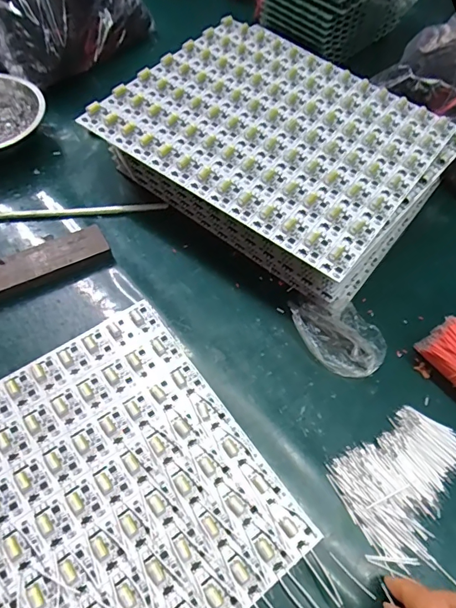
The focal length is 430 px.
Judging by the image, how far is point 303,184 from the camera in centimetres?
37.7

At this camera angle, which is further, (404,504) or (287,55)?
(287,55)

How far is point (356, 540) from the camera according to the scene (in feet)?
1.031

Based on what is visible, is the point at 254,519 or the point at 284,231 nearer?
the point at 254,519

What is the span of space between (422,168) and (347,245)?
0.124 metres

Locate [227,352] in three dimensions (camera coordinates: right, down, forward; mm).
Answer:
(0, 43, 382)

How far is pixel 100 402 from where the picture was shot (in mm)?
353

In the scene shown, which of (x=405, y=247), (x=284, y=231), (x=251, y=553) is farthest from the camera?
(x=405, y=247)

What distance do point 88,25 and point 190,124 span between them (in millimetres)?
229

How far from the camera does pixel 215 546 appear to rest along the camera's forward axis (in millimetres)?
306

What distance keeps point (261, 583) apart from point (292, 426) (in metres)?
0.112

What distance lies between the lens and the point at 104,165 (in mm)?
480

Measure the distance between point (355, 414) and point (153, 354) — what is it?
180 mm

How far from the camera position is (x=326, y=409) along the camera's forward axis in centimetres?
36.3

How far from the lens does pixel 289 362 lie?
0.381 metres

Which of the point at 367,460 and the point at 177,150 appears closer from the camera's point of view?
the point at 367,460

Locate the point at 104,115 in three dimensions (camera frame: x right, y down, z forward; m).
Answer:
(-0.116, -0.177, 0.410)

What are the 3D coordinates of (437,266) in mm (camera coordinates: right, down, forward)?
(212, -38, 434)

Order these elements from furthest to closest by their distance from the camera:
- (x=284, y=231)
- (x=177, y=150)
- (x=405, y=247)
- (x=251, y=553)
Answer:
(x=405, y=247)
(x=177, y=150)
(x=284, y=231)
(x=251, y=553)

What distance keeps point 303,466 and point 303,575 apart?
0.237 ft

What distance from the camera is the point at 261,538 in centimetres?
30.7

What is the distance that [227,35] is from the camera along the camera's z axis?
1.553ft

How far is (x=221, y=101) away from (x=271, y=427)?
1.017 feet
